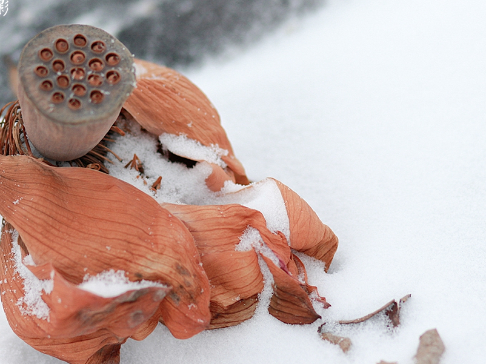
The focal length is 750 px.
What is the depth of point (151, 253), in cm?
21.9
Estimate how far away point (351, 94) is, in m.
0.309
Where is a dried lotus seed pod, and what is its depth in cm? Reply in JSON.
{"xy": [71, 88], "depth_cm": 21.3}
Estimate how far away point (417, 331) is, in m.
0.232
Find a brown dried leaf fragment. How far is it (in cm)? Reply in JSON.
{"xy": [100, 232], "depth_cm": 22.0}
